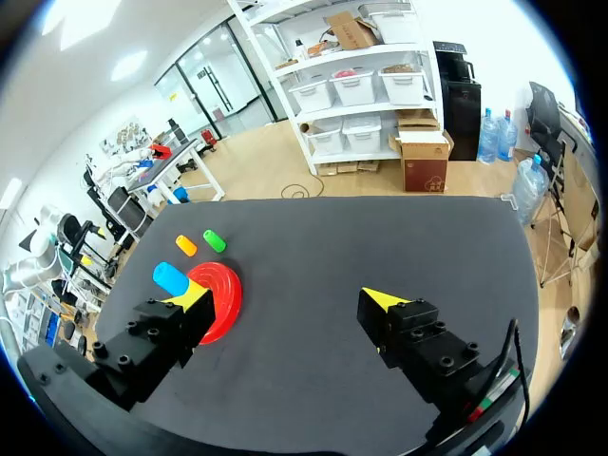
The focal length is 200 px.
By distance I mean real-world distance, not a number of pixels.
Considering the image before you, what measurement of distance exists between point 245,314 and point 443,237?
0.355m

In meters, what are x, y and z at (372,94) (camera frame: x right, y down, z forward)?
(0.539, -0.864, 1.079)

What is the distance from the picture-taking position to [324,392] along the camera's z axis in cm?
18.4

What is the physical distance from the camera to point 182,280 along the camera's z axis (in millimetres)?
286

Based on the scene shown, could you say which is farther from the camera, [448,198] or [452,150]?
[452,150]

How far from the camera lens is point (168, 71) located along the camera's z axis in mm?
3147

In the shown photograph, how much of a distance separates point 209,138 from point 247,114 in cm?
96.6

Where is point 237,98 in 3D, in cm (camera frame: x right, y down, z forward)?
(-120.6, -272.3, 368.9)

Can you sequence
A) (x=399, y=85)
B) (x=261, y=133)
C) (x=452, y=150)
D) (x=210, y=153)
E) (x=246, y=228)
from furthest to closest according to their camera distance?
(x=210, y=153) > (x=261, y=133) > (x=452, y=150) > (x=399, y=85) > (x=246, y=228)

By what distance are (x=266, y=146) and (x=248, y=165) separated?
0.447 metres

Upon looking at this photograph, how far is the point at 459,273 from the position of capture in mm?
212

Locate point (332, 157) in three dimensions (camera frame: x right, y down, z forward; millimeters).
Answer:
(334, -545, 1599)

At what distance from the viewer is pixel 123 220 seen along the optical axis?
152.3 cm

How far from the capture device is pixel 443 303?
0.655 feet

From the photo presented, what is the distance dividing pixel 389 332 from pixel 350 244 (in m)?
0.265

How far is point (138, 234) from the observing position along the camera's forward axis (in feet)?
5.573

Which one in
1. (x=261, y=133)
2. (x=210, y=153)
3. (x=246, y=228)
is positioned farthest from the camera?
(x=210, y=153)

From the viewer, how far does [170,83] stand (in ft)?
11.143

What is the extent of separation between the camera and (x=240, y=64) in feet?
10.196

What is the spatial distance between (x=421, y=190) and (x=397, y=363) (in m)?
1.473

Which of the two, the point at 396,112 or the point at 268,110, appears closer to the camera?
the point at 396,112

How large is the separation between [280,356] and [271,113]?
403.2cm

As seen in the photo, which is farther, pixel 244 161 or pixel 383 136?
pixel 244 161
